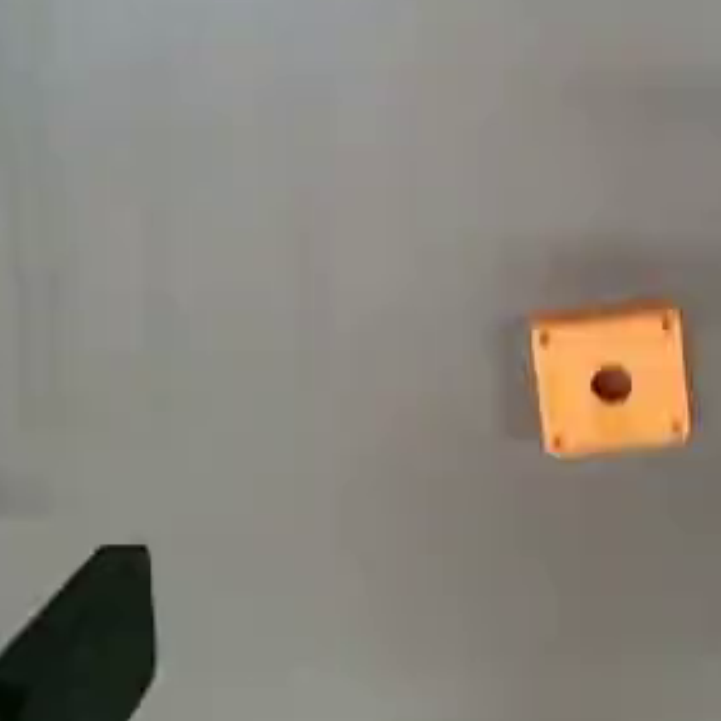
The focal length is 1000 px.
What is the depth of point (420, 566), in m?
0.572
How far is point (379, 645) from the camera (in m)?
0.582
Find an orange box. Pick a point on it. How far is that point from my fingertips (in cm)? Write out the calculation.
Where the fingertips would meet: at (450, 563), depth: about 15.6 cm
Orange box: at (609, 366), depth: about 52.0 cm
Ahead = object depth - fingertip depth = 52.0 - 15.6 = 36.4 cm
Right of the fingertips: about 6.4 cm
Down from the fingertips: about 1.5 cm
Distance = sqrt(ahead^2 + right^2 + down^2) = sqrt(36.4^2 + 6.4^2 + 1.5^2) = 37.0 cm
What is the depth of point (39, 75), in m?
0.512
